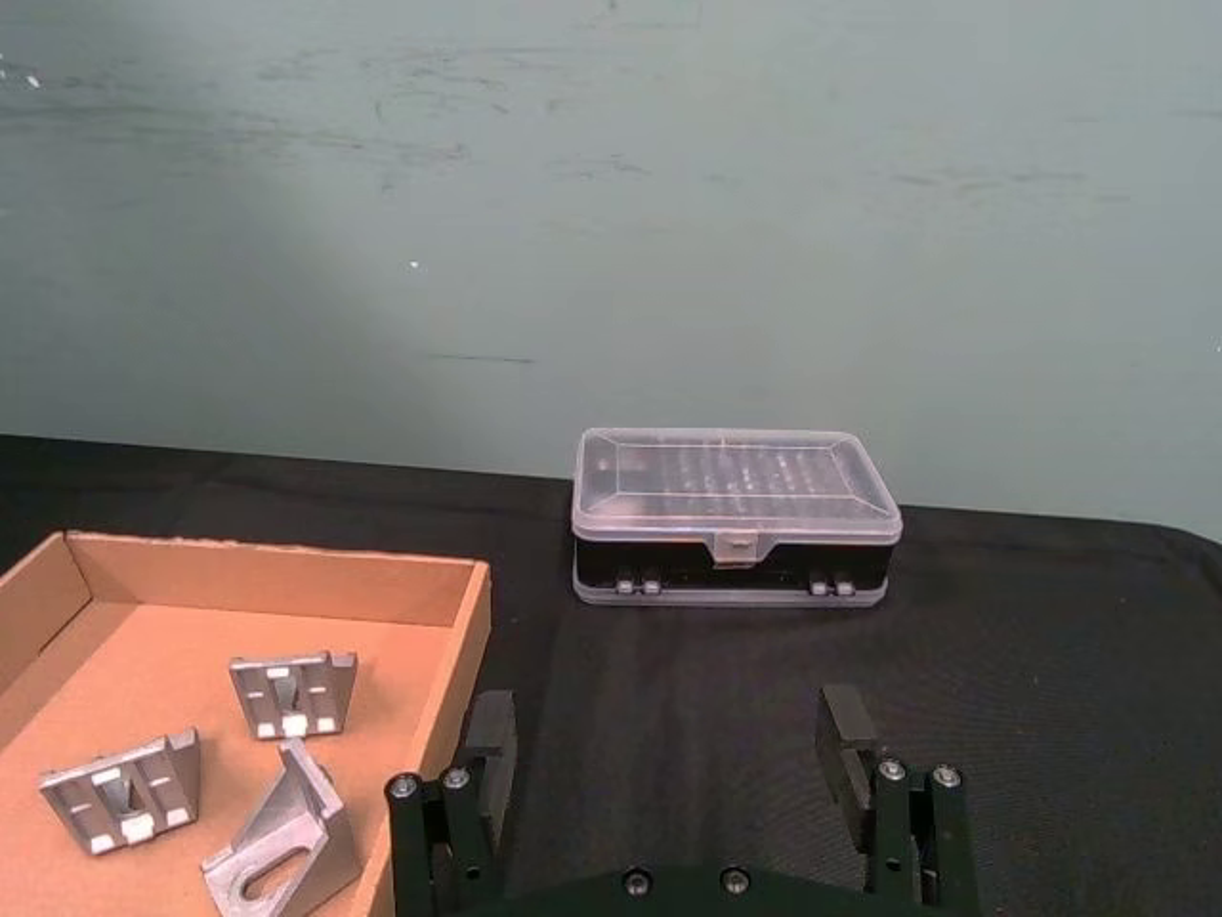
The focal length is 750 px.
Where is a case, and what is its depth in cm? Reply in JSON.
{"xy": [736, 514], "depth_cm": 35.6}
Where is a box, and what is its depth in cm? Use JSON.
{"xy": [258, 577], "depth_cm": 34.6}
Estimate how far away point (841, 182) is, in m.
0.60
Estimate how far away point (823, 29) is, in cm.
54.9
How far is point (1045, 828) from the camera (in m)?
0.28
